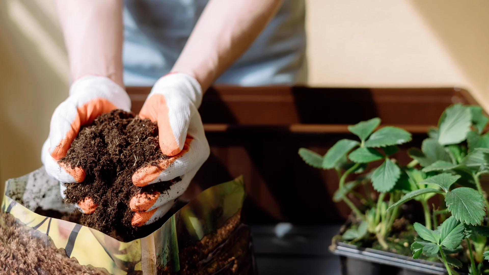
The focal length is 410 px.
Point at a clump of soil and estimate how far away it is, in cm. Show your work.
Pixel: (114, 169)
Edges: (106, 233), (121, 110)
Size in pixels = sqrt((121 - 106)^2 + (233 - 110)^2) = 124 px
Actual size ≈ 13.3 cm
Depth = focal length * actual size / size in pixels = 410 * 13.3 / 124 = 44.0 cm
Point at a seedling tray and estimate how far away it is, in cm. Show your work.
Pixel: (381, 257)
Edges: (331, 251), (445, 271)
Size in pixels = sqrt((445 - 331)^2 + (271 - 251)^2) = 116 px
Actual size ≈ 14.2 cm
Depth = focal length * actual size / size in pixels = 410 * 14.2 / 116 = 50.2 cm
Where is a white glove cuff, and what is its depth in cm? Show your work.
Pixel: (100, 90)
Edges: (72, 83), (130, 99)
Size in pixels = sqrt((130 - 72)^2 + (99 - 83)^2) = 60 px
Actual size ≈ 8.3 cm
Depth = focal length * actual size / size in pixels = 410 * 8.3 / 60 = 56.7 cm
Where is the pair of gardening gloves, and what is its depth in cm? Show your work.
Pixel: (157, 108)
Edges: (50, 130), (208, 145)
Size in pixels = sqrt((208 - 50)^2 + (145 - 130)^2) = 159 px
Actual size ≈ 18.9 cm
Depth = focal length * actual size / size in pixels = 410 * 18.9 / 159 = 48.7 cm
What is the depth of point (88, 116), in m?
0.51
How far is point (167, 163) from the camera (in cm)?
45.5
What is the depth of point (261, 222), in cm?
71.4
